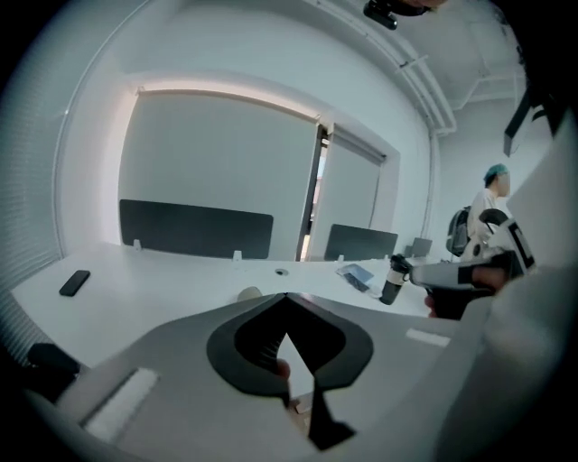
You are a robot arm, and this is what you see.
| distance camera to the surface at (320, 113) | 78 centimetres |
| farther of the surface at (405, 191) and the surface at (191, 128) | the surface at (405, 191) |
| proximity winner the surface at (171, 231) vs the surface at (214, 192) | the surface at (171, 231) |
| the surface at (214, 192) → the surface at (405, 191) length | 167 centimetres |
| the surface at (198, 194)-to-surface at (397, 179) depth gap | 34 centimetres |
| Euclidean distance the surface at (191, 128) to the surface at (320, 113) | 85 centimetres |
